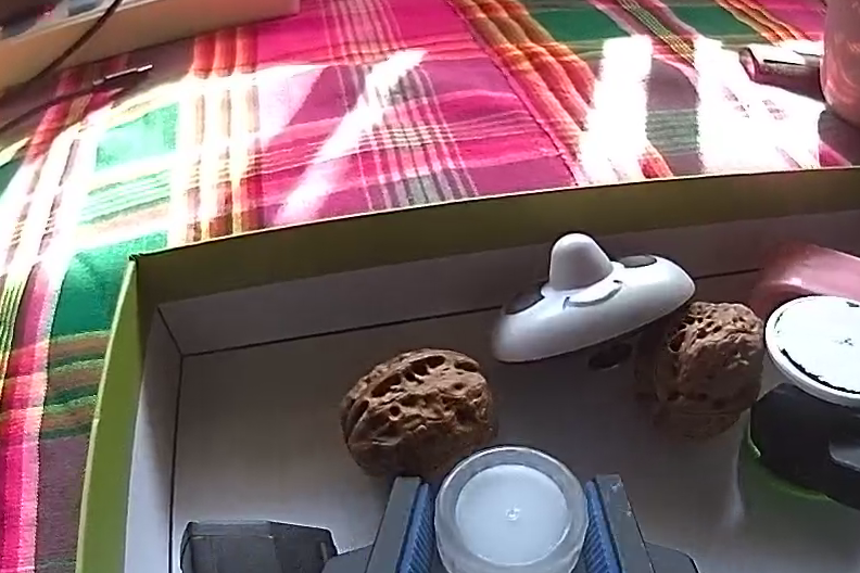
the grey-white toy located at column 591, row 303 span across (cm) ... 2.3
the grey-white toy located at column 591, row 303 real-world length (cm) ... 3.8
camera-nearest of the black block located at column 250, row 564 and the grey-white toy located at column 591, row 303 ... black block
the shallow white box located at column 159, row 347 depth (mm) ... 137
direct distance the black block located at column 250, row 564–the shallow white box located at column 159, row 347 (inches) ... 2.4
